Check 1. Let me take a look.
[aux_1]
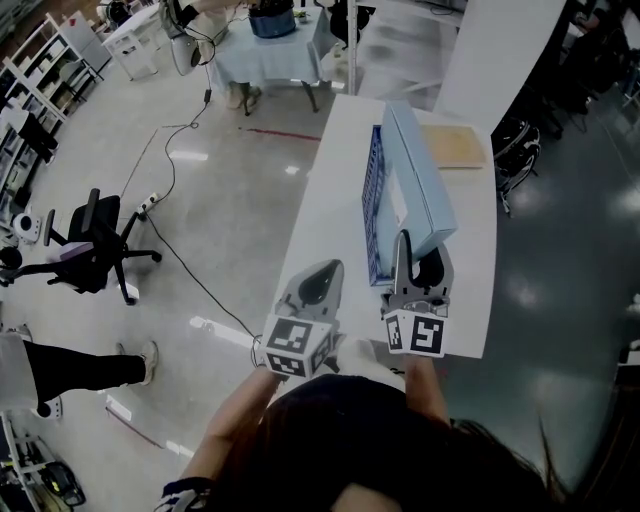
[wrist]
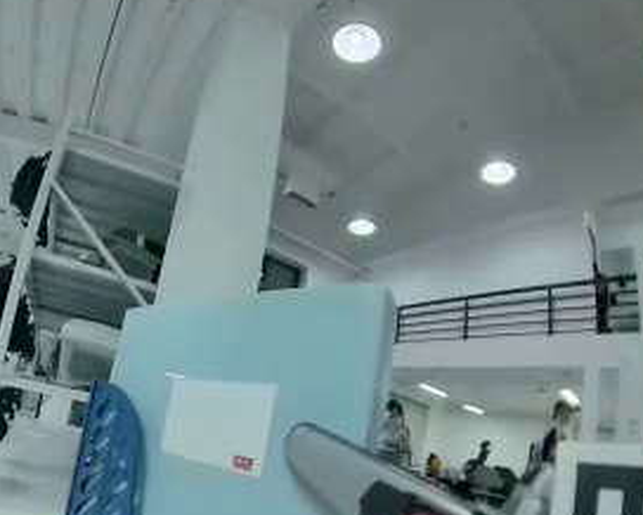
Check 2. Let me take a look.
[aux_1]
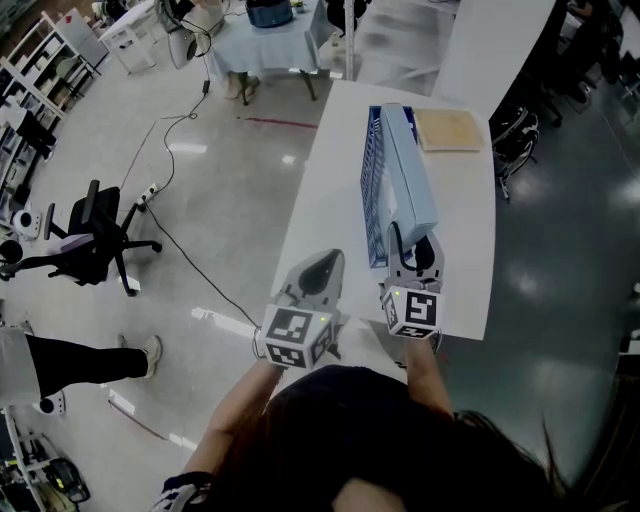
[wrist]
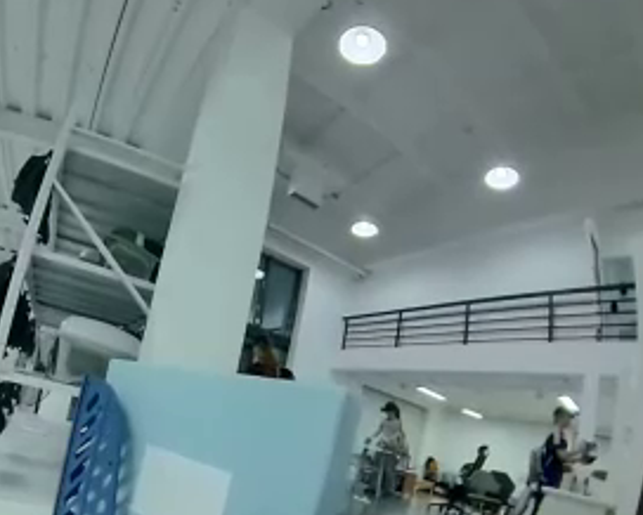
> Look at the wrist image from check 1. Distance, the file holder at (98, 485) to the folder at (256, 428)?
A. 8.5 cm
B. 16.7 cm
B
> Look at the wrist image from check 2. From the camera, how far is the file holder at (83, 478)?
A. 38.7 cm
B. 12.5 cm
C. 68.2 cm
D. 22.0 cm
D
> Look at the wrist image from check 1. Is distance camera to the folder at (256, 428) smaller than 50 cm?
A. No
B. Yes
B
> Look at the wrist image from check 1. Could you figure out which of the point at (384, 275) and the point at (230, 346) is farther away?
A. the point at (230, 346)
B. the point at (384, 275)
B
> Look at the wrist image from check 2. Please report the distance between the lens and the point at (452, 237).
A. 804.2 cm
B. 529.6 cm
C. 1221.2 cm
A
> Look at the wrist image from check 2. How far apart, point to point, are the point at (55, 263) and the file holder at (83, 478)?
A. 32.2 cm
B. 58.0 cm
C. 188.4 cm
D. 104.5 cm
D
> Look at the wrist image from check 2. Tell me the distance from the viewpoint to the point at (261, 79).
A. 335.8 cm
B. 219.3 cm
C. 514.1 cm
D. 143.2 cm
D
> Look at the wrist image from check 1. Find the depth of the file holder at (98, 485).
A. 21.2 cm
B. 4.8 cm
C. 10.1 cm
A
